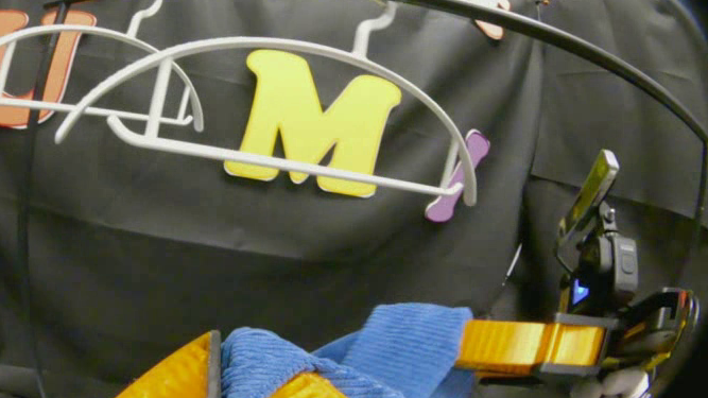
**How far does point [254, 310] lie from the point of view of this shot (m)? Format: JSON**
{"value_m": 0.706}

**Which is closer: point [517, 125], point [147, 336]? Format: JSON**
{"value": "point [147, 336]"}

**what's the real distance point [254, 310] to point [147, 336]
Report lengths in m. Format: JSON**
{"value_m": 0.271}

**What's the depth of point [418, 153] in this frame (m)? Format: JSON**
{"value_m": 0.777}

